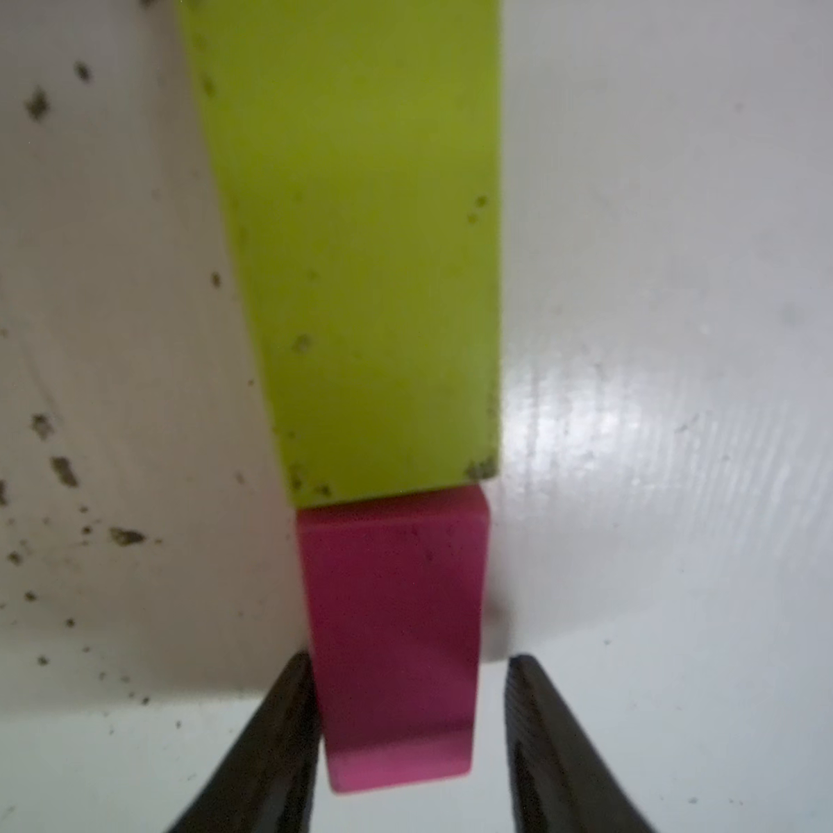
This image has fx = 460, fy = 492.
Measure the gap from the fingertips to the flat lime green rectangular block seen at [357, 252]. ~8.1 cm
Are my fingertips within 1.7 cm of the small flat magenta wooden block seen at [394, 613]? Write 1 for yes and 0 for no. 0
